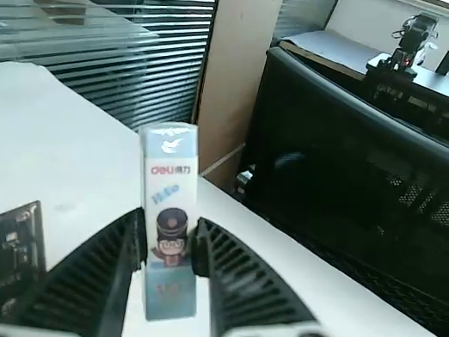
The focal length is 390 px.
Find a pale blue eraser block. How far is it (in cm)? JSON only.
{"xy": [170, 285], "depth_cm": 13.7}
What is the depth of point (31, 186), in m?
0.479
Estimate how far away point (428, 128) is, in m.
1.045
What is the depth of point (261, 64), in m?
1.318
